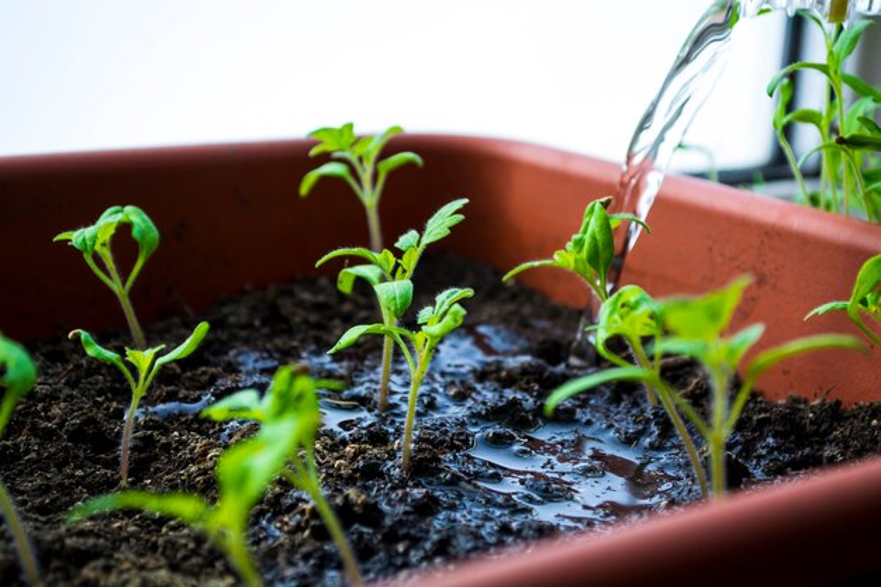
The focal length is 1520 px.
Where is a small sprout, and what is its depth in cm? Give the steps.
Location: (714, 356)
Edges: (548, 399), (852, 337)
Apparent size = sqrt((852 - 548)^2 + (399 - 337)^2) = 310 px
Physical size ≈ 6.2 cm
Depth = focal length * physical size / apparent size = 1520 * 6.2 / 310 = 30.4 cm
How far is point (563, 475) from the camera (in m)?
0.423
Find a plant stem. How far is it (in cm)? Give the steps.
Location: (718, 434)
Edges: (717, 500), (718, 372)
Apparent size = sqrt((718 - 717)^2 + (500 - 372)^2) = 128 px
Physical size ≈ 2.7 cm
Depth = focal length * physical size / apparent size = 1520 * 2.7 / 128 = 32.1 cm
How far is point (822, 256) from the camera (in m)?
0.466
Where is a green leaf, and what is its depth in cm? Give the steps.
Location: (147, 504)
Edges: (75, 506), (207, 506)
Apparent size = 207 - 75 = 132 px
Physical size ≈ 2.6 cm
Depth = focal length * physical size / apparent size = 1520 * 2.6 / 132 = 29.9 cm
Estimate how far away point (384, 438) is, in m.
0.433
